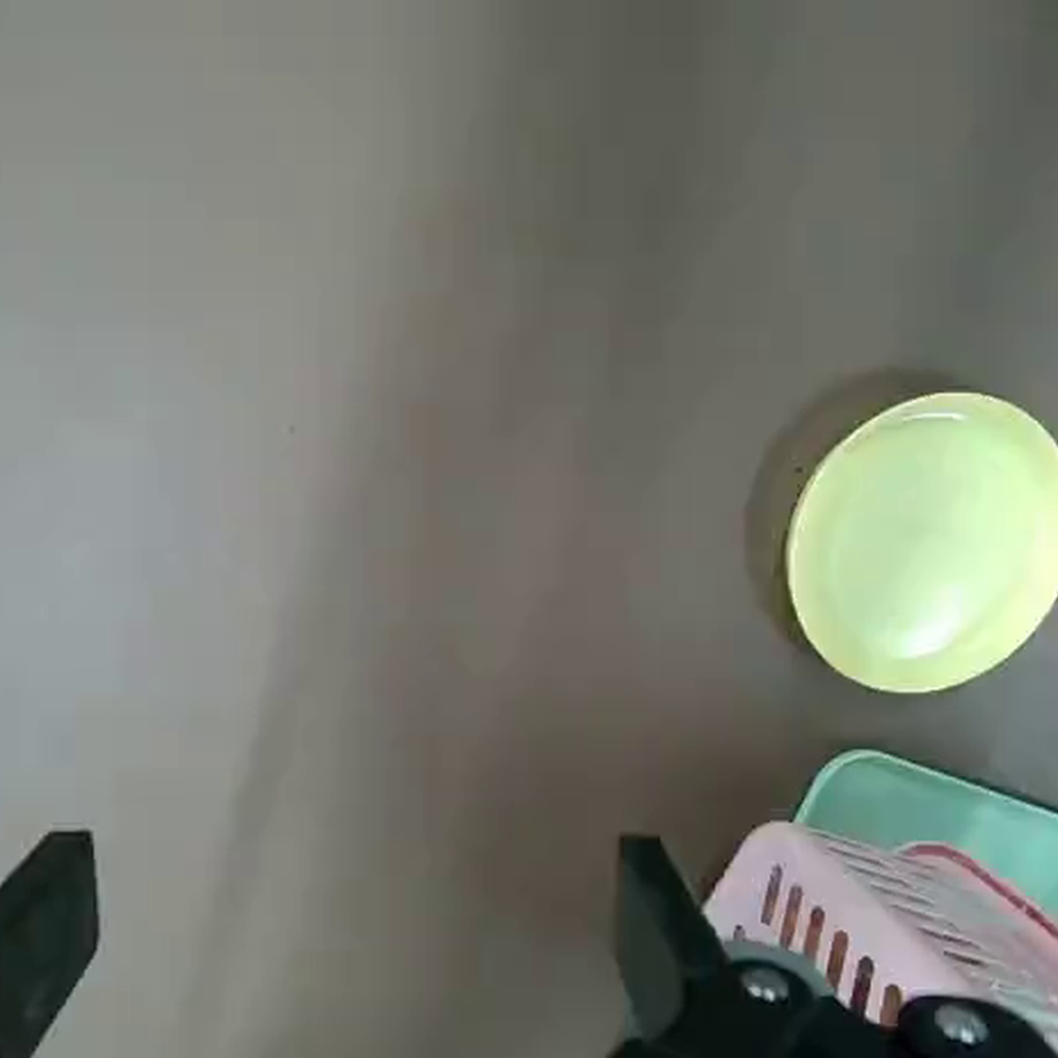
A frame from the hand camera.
Question: Is the right half of the image free of the yellow plate seen at x=931, y=547?
Answer: No

Question: Compared with the right side of the image, does the left side show more or less of the yellow plate seen at x=931, y=547?
Answer: Less

